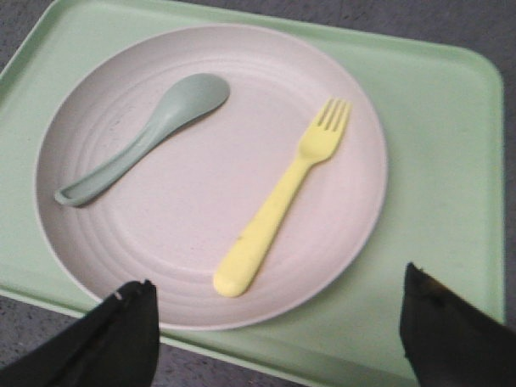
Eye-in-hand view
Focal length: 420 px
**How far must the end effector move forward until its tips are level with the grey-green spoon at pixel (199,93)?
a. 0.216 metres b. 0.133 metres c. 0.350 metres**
a

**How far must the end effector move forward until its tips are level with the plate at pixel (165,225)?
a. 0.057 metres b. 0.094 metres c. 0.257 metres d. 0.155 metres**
d

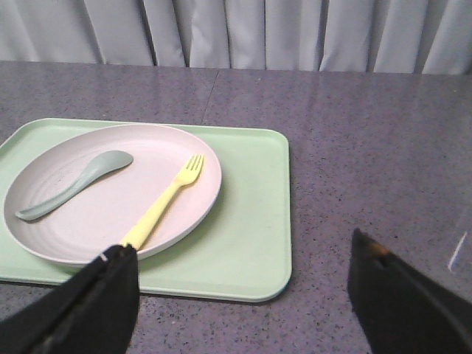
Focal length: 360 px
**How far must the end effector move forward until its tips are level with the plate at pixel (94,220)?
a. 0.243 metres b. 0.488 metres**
a

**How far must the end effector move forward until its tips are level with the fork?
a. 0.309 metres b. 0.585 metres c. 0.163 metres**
a

